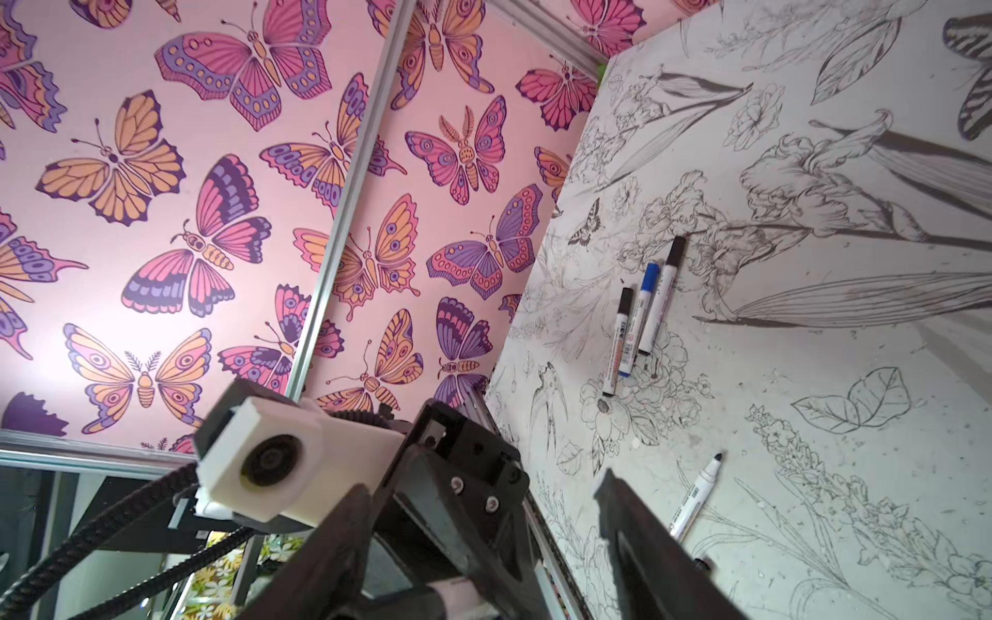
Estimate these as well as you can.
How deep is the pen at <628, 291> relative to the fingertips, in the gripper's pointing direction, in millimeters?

About 354 millimeters along the axis.

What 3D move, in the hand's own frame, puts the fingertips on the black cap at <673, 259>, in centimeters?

Move 22.4 centimeters to the right, 5.6 centimeters down and 32.3 centimeters forward.

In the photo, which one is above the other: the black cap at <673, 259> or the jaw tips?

In the photo, the black cap at <673, 259> is above the jaw tips.

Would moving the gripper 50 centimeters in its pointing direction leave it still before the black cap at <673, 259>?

No.

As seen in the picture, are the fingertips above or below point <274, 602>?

In the picture, the fingertips are above point <274, 602>.

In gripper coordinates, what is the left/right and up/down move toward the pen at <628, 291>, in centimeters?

To center the pen at <628, 291> on the tool axis, the gripper moves 19.2 centimeters to the right and 10.9 centimeters down.

